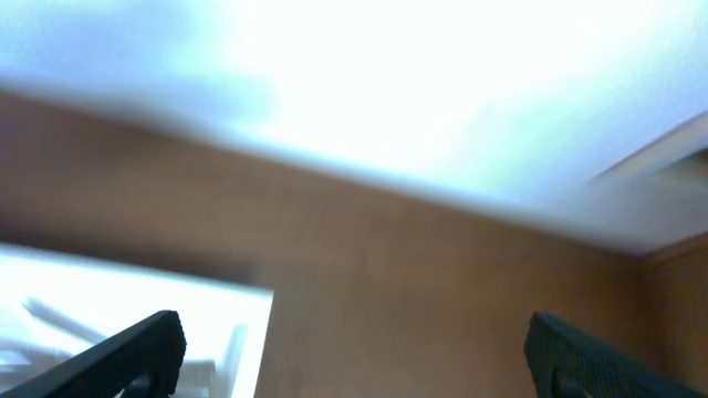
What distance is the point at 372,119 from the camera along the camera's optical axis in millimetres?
418

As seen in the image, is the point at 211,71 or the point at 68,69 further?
the point at 68,69

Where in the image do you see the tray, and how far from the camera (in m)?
(134, 299), 0.330 m

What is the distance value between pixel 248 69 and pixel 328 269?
0.24 metres

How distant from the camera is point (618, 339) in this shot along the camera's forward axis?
49.5 cm

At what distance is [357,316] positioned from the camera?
420 millimetres

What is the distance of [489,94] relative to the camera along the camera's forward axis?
14.24 inches

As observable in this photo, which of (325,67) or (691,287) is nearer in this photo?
(325,67)

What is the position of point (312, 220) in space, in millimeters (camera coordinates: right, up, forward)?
(-49, -29, 462)

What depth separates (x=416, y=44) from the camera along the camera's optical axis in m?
0.33

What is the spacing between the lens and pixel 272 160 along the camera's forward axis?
0.49m

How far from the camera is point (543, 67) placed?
12.85 inches

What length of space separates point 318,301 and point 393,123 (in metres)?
0.23

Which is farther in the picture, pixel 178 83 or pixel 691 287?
pixel 691 287

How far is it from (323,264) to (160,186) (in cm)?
21.8

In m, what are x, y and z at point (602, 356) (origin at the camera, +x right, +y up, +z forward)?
(0.048, -0.030, 0.068)

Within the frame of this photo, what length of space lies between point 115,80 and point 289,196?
0.25 metres

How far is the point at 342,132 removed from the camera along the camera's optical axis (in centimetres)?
44.5
